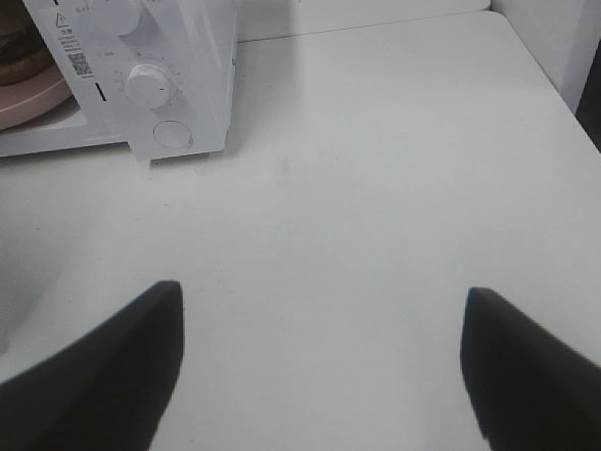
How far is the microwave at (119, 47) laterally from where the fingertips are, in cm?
left by 16.6 cm
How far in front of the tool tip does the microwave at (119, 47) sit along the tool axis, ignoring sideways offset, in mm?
342 mm
